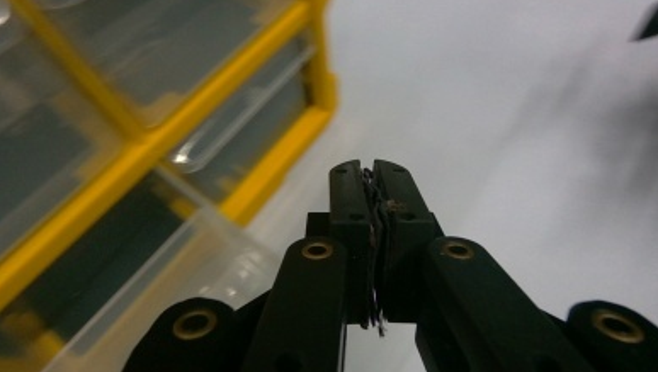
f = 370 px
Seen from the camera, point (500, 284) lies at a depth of 6.5 cm.
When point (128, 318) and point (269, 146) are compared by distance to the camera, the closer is point (128, 318).
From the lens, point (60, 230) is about 15.7 cm away.
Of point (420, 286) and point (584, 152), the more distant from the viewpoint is point (584, 152).
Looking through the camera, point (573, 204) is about 27.4 cm away.
